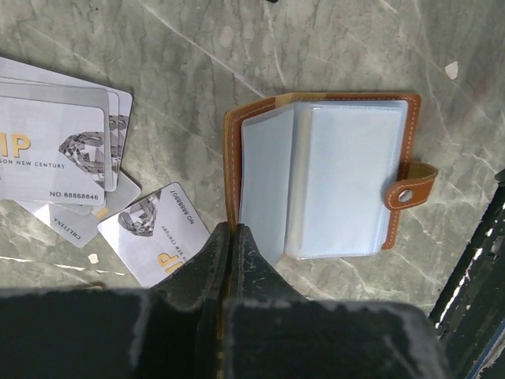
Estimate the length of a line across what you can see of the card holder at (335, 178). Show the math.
True size ≈ 10.2 cm
Edges: (321, 93), (338, 256)
Apparent size = √((338 − 321)² + (256 − 93)²) = 164 px
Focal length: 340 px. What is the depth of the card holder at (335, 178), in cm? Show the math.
Depth = focal length × true size / apparent size = 340 × 10.2 / 164 = 21.1 cm
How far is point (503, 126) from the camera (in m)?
0.218
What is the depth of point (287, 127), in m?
0.183
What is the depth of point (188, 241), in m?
0.214
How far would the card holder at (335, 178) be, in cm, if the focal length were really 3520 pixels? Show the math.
Depth = focal length × true size / apparent size = 3520 × 10.2 / 164 = 218.9 cm
